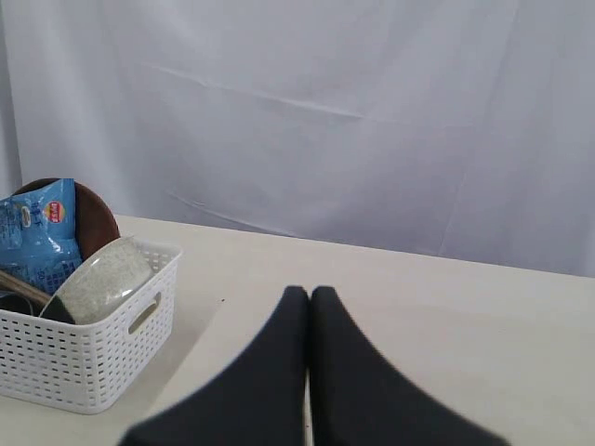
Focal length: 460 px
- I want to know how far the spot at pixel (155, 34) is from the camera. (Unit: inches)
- About 32.4 inches
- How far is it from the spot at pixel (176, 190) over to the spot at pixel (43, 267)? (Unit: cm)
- About 50.6 centimetres
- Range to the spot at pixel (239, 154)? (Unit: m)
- About 0.887 metres
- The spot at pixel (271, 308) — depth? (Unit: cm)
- About 51.6 centimetres
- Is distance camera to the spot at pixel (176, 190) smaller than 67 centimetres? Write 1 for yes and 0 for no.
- 0
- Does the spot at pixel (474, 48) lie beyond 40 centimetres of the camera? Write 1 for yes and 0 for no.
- 1
